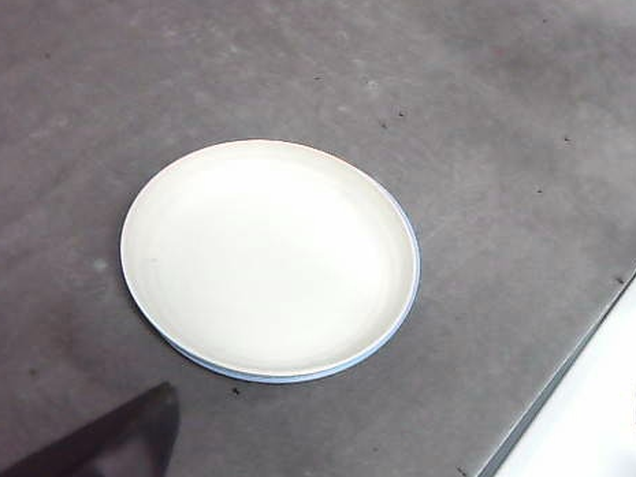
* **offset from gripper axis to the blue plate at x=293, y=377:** 79 mm to the left / 155 mm down
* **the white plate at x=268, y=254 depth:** 469 mm
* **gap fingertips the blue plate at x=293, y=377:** 307 mm
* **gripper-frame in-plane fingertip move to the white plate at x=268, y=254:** 109 mm to the left / 98 mm down
